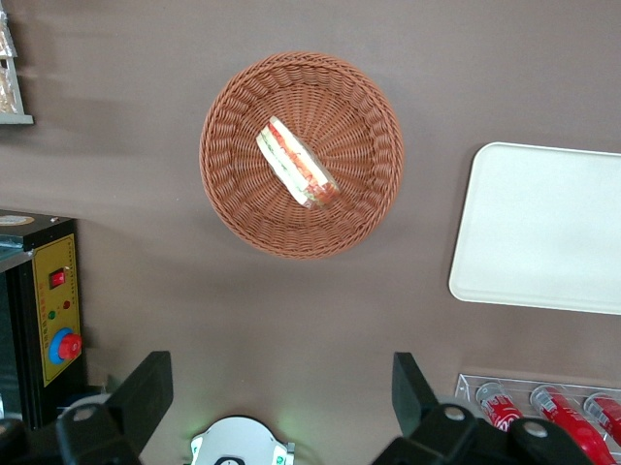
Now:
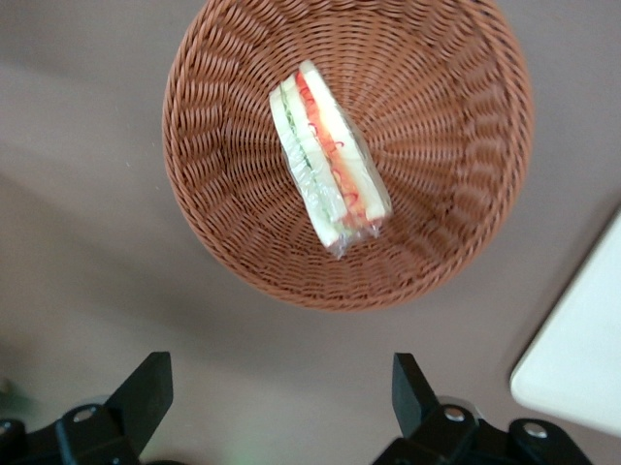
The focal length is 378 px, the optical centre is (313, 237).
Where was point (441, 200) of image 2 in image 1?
[368, 177]
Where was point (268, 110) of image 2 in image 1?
[256, 147]
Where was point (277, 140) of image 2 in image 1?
[265, 163]
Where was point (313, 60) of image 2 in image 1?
[276, 115]
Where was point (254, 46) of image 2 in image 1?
[242, 115]
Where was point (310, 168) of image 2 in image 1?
[286, 169]
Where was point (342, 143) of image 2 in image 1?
[299, 153]
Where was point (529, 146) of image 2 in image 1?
[400, 134]
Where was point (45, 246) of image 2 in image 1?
[129, 266]
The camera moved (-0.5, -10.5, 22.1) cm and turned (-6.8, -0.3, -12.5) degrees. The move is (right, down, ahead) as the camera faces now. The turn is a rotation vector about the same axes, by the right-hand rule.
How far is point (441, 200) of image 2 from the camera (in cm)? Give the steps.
Same point in image 1: (368, 177)
Lens distortion: small
With the camera's turn undone = (368, 177) rotated by (6.8, 0.3, 12.5) degrees = (388, 144)
Parallax in y = 144 - 200 = -56 px
Pixels from centre = 144 - 237 = -93 px
Depth = (focal length × move down - pixels from centre × move ahead) / parallax = (378 × (-10.5) - (-93) × 22.1) / (-56) = (-3969 - (-2055.3)) / (-56) = -1913.7 / (-56) = 34.2 cm
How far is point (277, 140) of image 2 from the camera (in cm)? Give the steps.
Same point in image 1: (265, 163)
Lens distortion: small
With the camera's turn undone = (265, 163) rotated by (6.8, 0.3, 12.5) degrees = (288, 107)
Parallax in y = 107 - 140 = -33 px
Pixels from centre = 107 - 237 = -130 px
Depth = (focal length × move down - pixels from centre × move ahead) / parallax = (378 × (-10.5) - (-130) × 22.1) / (-33) = (-3969 - (-2873)) / (-33) = -1096 / (-33) = 33.2 cm
